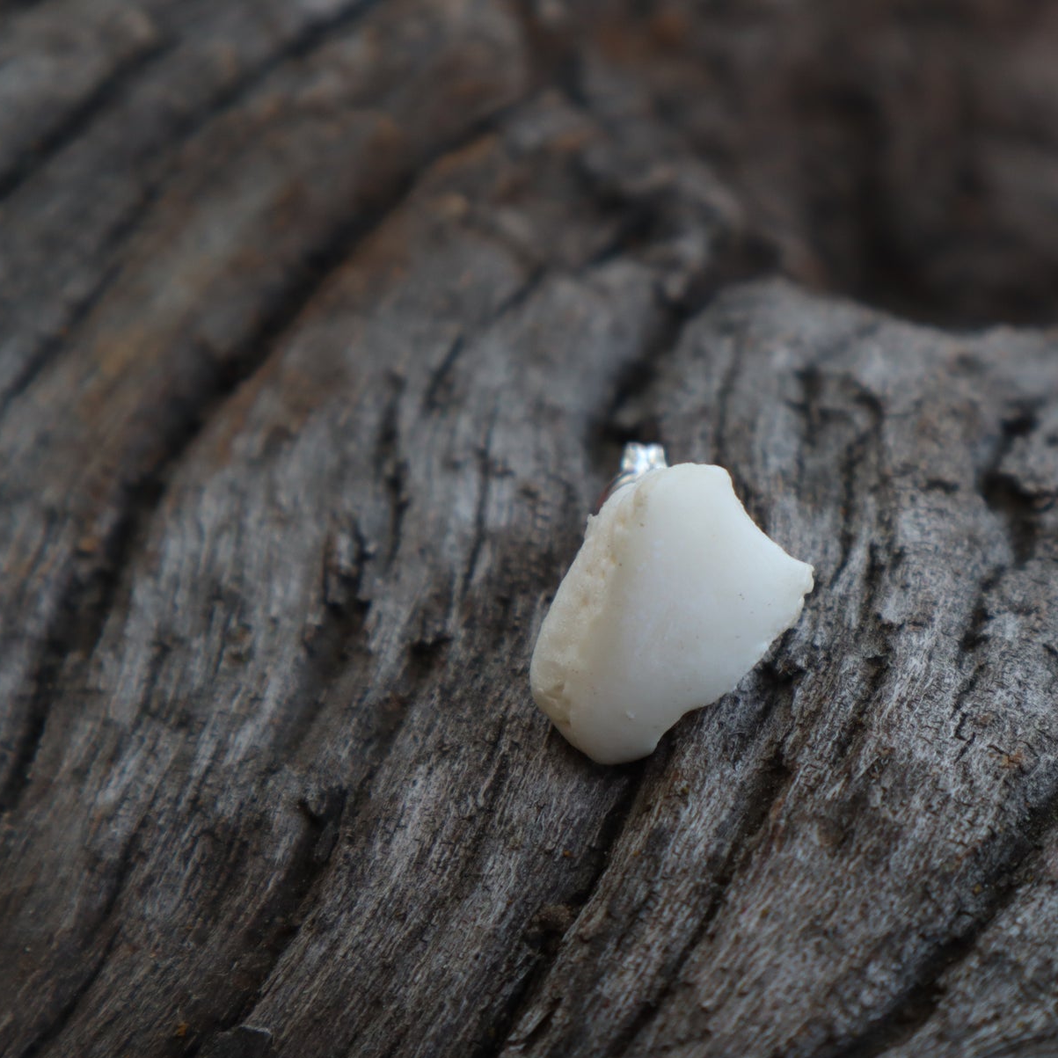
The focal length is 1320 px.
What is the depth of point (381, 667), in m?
0.067
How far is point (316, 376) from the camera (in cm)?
8.2
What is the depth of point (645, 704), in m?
0.059
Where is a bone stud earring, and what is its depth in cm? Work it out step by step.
Location: (660, 605)
Opposite edges: (577, 746), (728, 476)
Size in pixels = sqrt((728 - 577)^2 + (746 - 476)^2) = 309 px
Actual size: about 1.4 cm
Depth = focal length * actual size / size in pixels = 1320 * 1.4 / 309 = 6.0 cm
